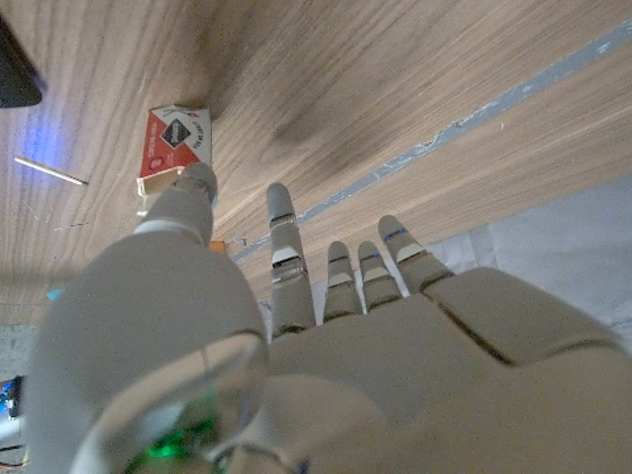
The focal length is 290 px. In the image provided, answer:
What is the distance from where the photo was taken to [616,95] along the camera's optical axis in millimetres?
231

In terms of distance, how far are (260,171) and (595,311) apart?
39.9 centimetres

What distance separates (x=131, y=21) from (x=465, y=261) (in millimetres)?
470

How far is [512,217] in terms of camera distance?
1.415ft

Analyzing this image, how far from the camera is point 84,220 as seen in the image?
0.265 m

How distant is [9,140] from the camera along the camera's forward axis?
169 mm

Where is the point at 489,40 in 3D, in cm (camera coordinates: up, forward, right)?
(9.7, 16.9, 9.2)

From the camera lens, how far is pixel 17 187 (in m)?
0.208

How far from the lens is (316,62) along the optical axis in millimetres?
161

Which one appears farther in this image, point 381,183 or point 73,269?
point 73,269

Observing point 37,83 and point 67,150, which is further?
point 67,150

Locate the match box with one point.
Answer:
(173,142)

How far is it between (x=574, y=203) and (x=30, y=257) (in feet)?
2.168

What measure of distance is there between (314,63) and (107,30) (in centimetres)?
9.9

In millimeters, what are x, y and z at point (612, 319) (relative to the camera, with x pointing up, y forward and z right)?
(-83, 345, 322)

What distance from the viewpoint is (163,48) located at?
0.139 meters

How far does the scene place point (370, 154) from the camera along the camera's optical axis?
24.6 cm

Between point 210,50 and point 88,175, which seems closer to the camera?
point 210,50
